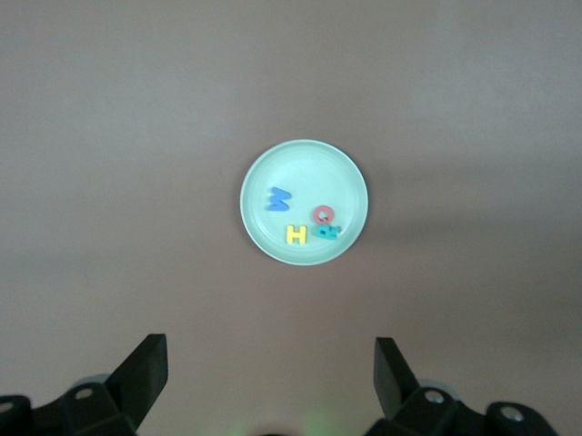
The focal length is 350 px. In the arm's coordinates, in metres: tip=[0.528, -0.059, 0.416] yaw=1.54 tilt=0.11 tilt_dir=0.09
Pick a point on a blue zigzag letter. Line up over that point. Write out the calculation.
Blue zigzag letter: at (279, 194)
Spot straight below the gripper: (284, 210)
Gap right in the picture ≈ -0.008 m
Gap up in the picture ≈ 0.026 m
Picture right, in the arm's axes = (cos(yaw), sin(yaw)) = (cos(1.54), sin(1.54)) = (0.031, 1.000)
Picture up, in the arm's axes = (-sin(yaw), cos(yaw)) = (-1.000, 0.031)
Move = gap right × picture right + gap up × picture up = -0.008 × (0.031, 1.000) + 0.026 × (-1.000, 0.031) = (-0.026, -0.007) m
Target = tip + move = (0.528, -0.059) + (-0.026, -0.007) = (0.502, -0.066) m
Distance to move = √((-0.026)² + (-0.007)²) = 0.027 m
Lined up before the move (within 0.02 m)? 0.027 ≥ 0.02, so no
